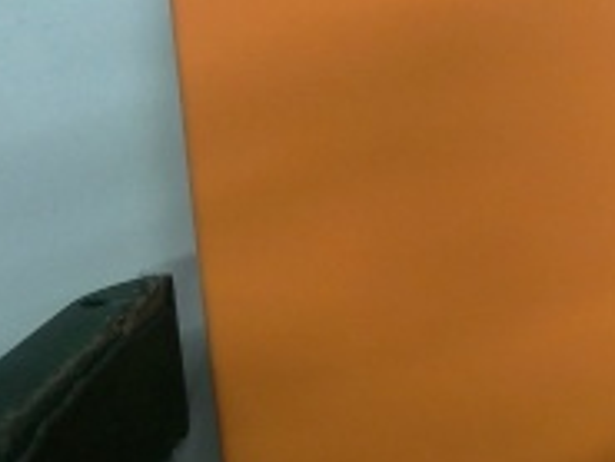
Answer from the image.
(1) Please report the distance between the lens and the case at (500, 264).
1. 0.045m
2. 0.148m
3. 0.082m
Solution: 3
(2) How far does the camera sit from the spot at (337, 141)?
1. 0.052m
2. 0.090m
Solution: 2
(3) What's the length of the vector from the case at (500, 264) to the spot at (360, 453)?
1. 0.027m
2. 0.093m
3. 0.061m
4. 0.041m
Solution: 1
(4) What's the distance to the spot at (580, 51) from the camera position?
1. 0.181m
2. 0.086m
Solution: 2
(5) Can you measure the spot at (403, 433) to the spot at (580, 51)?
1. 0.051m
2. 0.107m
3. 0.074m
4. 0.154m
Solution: 1
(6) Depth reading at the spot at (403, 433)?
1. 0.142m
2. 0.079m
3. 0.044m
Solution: 2
